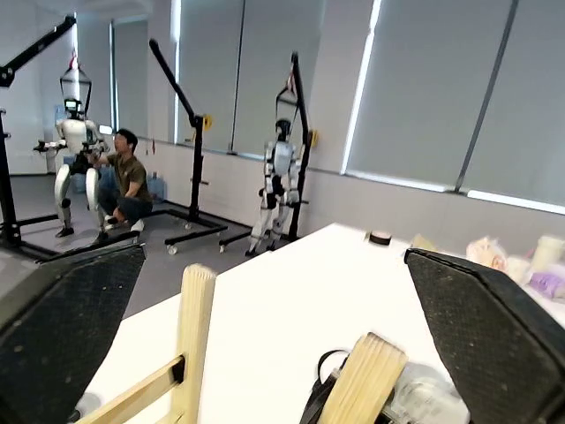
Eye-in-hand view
1. Am I right that the point at [377, 363] is closer to the camera than the point at [95, 352], or not? Answer in JSON.
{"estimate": false}
2. Depth estimate for the point at [500, 275], please. Measure in millimetres. Answer in JSON.
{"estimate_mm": 69}
3. Which one is more distant from the lens: the point at [77, 341] or the point at [372, 345]? Answer in JSON.
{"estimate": "point at [372, 345]"}
4. Tell me how far into the scene the point at [107, 308] sits, measured from the camera. Measure in millimetres. Answer in JSON.
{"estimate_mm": 77}
5. Give the depth of the point at [56, 295] relative to the camera. Measure in millimetres. Answer in JSON.
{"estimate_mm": 61}
